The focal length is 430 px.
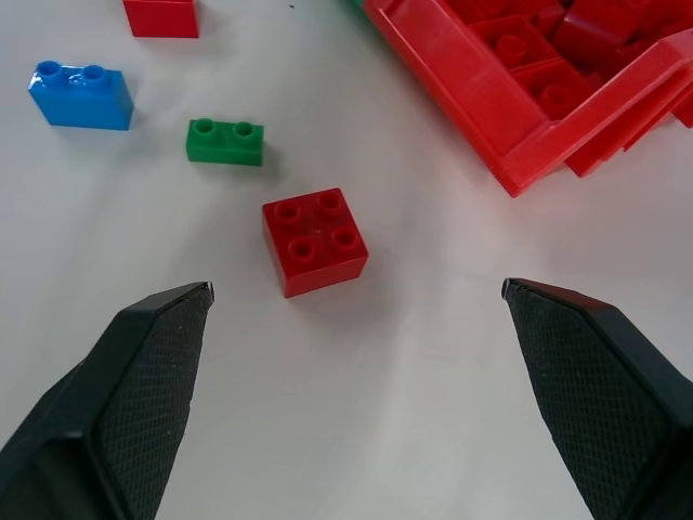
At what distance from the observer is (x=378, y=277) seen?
0.18 m

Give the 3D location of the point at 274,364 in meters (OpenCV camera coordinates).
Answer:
(-0.025, 0.039, 0.157)

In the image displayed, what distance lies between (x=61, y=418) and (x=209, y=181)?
148 millimetres

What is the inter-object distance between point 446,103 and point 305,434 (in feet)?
0.50

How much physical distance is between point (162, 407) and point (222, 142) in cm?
14.2

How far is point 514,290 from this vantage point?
0.328 feet

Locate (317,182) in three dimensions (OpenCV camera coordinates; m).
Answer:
(-0.011, -0.035, 0.197)

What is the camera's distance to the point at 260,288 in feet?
0.56

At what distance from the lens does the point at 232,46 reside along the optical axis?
0.23 meters

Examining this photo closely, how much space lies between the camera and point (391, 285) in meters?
0.18

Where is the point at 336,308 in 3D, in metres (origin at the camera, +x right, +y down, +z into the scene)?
(-0.002, 0.019, 0.171)

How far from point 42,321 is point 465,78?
19.7 cm

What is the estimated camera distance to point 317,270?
15.9 cm

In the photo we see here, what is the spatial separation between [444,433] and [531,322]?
3.09 inches

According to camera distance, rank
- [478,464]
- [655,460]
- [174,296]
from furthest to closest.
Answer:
[478,464] > [174,296] > [655,460]

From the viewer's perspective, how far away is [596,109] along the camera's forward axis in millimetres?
164

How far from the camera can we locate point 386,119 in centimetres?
22.0

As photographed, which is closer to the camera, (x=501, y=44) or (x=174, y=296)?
(x=174, y=296)

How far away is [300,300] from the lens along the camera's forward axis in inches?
6.69

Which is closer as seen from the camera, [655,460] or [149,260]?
[655,460]

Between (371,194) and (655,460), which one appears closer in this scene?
(655,460)

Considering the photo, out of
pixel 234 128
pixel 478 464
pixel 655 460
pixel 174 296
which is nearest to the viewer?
pixel 655 460

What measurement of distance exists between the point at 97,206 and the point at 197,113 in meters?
0.07
